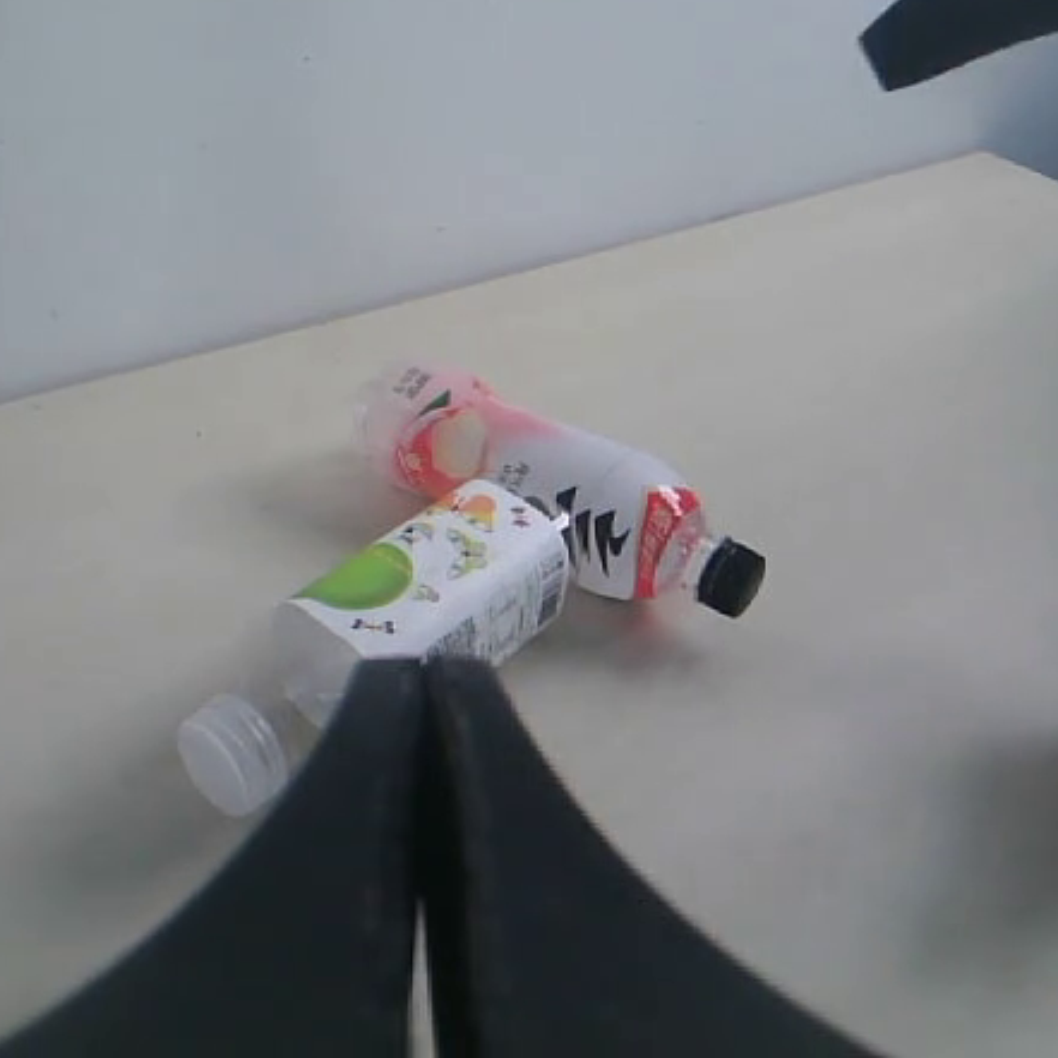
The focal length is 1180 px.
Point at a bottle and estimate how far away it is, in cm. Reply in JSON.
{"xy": [466, 579], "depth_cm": 45.8}
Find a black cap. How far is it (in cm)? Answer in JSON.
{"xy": [732, 572], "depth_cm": 49.9}
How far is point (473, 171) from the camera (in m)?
0.735
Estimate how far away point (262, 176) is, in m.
0.662
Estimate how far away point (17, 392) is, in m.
0.658
